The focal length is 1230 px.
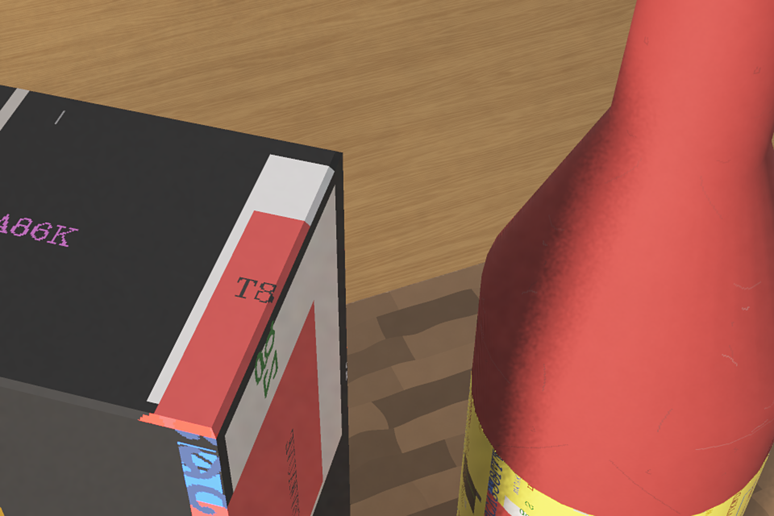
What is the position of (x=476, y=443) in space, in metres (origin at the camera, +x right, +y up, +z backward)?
(0.022, -0.047, -0.310)

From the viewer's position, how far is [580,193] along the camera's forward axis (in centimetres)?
25.1

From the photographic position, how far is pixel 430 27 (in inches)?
86.69

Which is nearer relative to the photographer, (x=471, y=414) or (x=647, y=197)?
(x=647, y=197)

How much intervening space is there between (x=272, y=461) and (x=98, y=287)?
36 millimetres

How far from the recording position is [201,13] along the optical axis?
2223 mm

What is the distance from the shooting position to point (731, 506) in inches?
11.58

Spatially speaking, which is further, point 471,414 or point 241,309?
point 471,414

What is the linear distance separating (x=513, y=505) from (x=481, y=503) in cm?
1.9

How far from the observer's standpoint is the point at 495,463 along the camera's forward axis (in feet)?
0.98

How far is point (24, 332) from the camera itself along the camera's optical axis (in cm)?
15.2

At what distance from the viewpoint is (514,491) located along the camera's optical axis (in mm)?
298

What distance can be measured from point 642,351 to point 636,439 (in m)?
0.02

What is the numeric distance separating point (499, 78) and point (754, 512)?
1.70 meters

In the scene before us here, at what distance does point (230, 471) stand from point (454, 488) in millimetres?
321

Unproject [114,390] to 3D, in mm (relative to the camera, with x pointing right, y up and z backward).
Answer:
(-32, -16, -146)

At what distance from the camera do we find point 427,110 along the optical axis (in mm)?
2050

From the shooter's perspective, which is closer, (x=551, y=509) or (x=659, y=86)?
(x=659, y=86)

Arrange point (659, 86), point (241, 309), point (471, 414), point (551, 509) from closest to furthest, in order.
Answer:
point (241, 309) < point (659, 86) < point (551, 509) < point (471, 414)

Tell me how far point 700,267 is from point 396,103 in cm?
183.8

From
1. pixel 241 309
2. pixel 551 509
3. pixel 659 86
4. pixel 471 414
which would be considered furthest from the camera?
pixel 471 414

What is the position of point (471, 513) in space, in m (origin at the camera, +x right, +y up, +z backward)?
(0.023, -0.069, -0.331)

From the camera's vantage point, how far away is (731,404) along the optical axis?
25.7 cm
